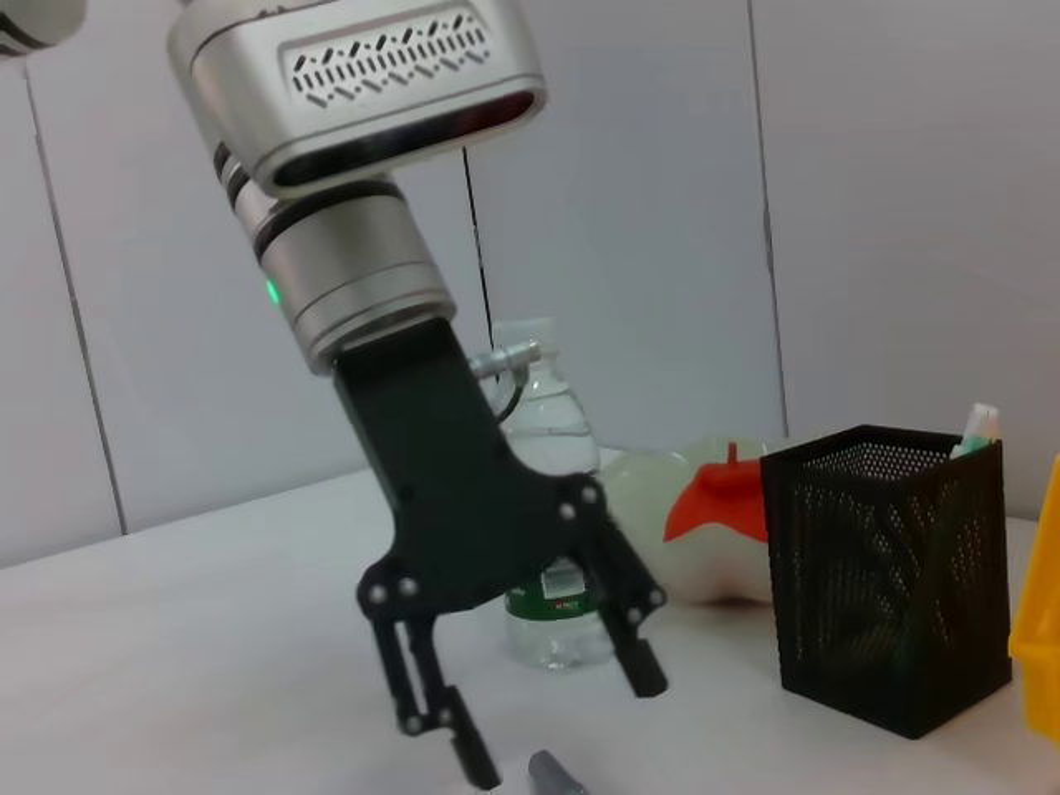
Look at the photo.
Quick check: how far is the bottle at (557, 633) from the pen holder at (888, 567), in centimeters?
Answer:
Around 17.4 cm.
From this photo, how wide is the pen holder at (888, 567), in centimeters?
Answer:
About 9.6 cm across.
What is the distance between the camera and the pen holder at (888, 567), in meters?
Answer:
It's about 0.396 m away.
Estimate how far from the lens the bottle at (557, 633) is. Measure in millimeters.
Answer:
Roughly 502 mm.
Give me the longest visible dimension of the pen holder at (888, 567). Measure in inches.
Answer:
About 5.4 in.
